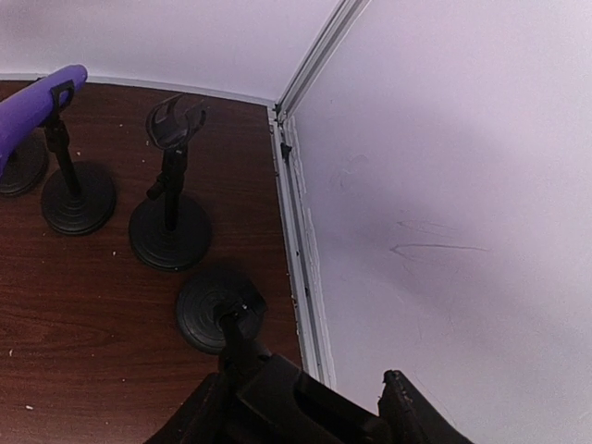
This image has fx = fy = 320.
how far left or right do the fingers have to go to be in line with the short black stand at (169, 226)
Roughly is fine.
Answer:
Maybe 0.17 meters to the left.
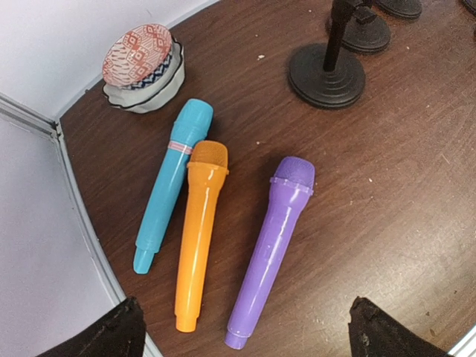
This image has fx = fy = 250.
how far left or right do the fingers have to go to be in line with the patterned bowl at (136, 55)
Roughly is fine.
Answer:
Maybe 0.18 meters to the left.
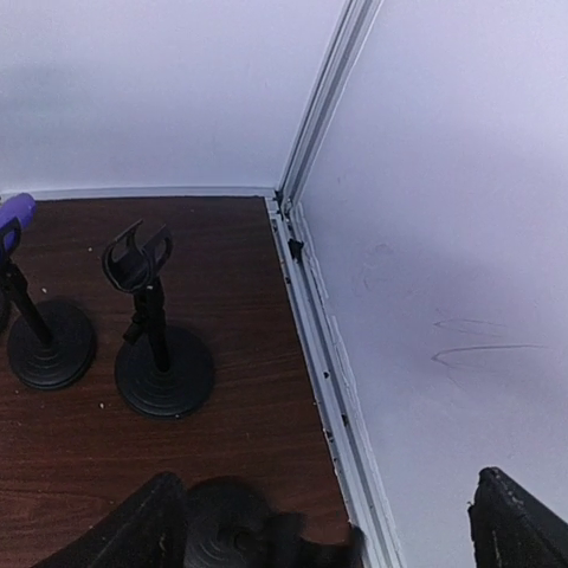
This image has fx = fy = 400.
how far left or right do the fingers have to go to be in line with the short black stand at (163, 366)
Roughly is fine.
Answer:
Maybe 0.17 meters to the left.
